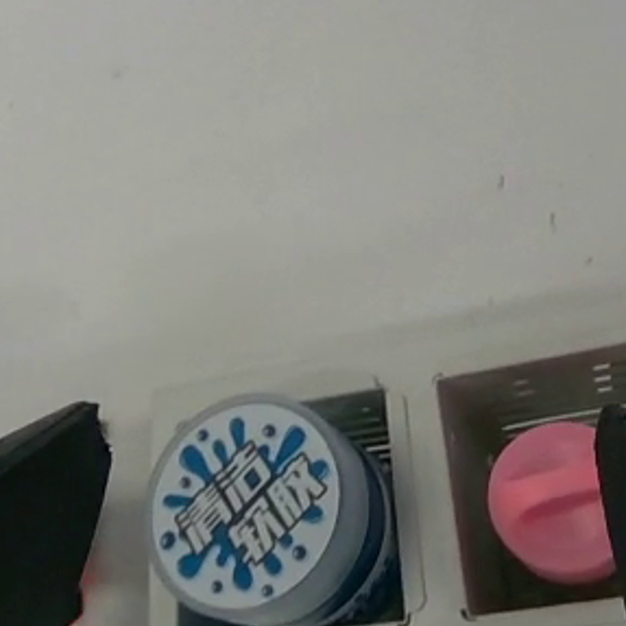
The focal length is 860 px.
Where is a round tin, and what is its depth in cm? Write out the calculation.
Location: (265, 509)
Edges: (151, 513), (389, 513)
Size in the image = 389 − 151 = 238 px
True size ≈ 6.9 cm
Distance from the camera = focal length × true size ÷ size in the image = 860 × 6.9 ÷ 238 = 24.9 cm
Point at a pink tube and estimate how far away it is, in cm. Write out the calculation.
Location: (555, 502)
Edges: (535, 429), (558, 584)
Size in the image = √((558 − 535)² + (584 − 429)²) = 157 px
True size ≈ 4.2 cm
Distance from the camera = focal length × true size ÷ size in the image = 860 × 4.2 ÷ 157 = 23.0 cm
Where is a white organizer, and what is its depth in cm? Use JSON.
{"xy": [419, 498], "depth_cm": 26.1}
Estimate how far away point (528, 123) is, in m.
0.459
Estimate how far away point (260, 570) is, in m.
0.230
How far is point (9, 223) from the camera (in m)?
0.537
